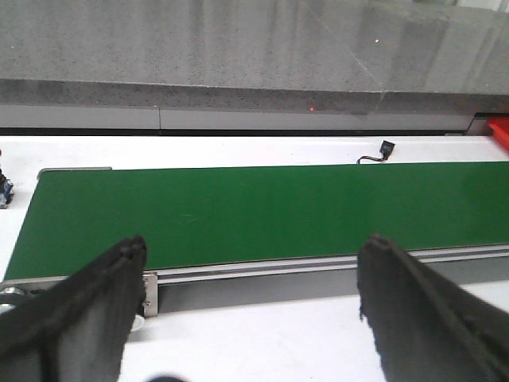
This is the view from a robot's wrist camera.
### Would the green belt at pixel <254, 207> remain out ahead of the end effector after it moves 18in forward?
no

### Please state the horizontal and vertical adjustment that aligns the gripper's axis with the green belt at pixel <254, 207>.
right: 0.2in, down: 4.7in

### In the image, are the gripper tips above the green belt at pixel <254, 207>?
no

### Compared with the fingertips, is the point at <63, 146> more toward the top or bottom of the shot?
top

